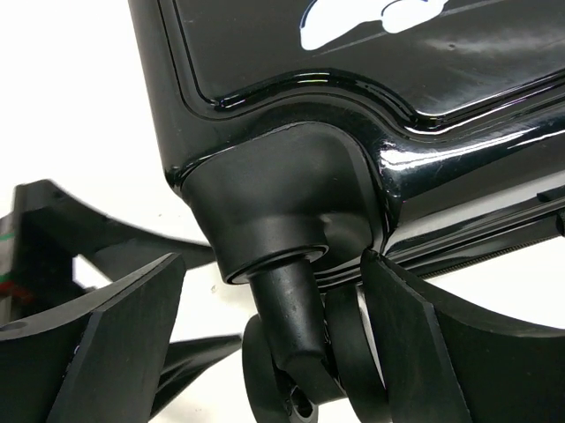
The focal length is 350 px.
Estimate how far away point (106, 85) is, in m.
0.469
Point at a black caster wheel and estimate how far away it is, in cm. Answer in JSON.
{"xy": [359, 376], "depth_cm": 11.9}
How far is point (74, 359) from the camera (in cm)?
7.3
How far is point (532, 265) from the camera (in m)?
0.296
